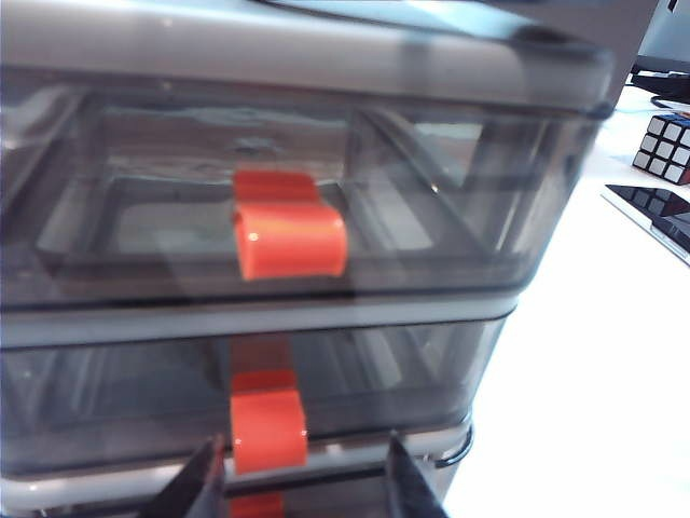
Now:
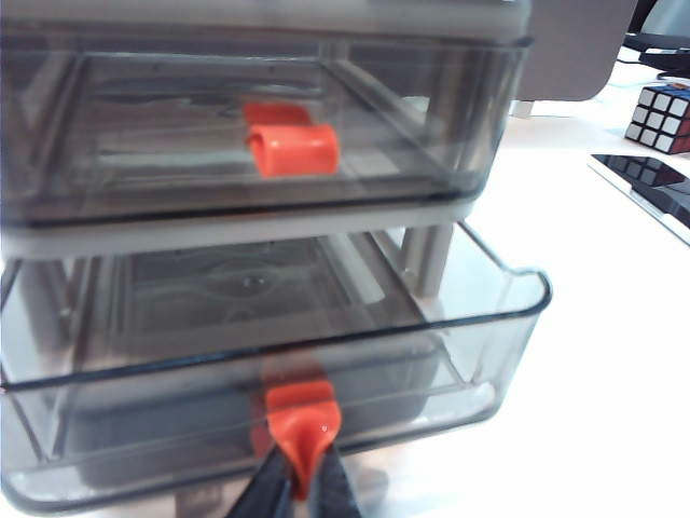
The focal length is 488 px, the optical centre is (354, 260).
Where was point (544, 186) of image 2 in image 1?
[562, 219]
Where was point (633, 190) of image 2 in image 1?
[653, 226]
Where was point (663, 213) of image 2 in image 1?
[686, 252]
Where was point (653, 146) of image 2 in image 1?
[662, 175]
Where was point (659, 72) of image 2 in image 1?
[653, 96]
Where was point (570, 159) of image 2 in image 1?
[583, 189]
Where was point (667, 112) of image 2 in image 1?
[678, 142]
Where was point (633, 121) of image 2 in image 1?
[641, 149]
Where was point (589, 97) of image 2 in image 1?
hidden
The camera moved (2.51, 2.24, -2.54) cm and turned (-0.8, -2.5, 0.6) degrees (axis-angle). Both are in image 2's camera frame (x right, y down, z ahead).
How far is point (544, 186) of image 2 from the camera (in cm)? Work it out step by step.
In image 1: (562, 219)
Lens distortion: small
Without the rotation = (562, 219) rotated by (0.8, 2.5, -0.6) degrees = (587, 209)
Shift in x = 587 - 544 = 43 px
Pixels from centre = 587 - 354 = 233 px
Depth = (focal length × move right - pixels from centre × move ahead) / shift = (488 × 2.51 - 233 × (-2.54)) / 43 = (1224.88 - (-591.82)) / 43 = 1816.7 / 43 = 42.2 cm
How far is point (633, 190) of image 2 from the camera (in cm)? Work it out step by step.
In image 1: (653, 226)
Lens distortion: small
Without the rotation = (653, 226) rotated by (0.8, 2.5, -0.6) degrees = (683, 215)
Shift in x = 683 - 633 = 50 px
Pixels from centre = 683 - 354 = 329 px
Depth = (focal length × move right - pixels from centre × move ahead) / shift = (488 × 2.51 - 329 × (-2.54)) / 50 = (1224.88 - (-835.66)) / 50 = 2060.54 / 50 = 41.2 cm
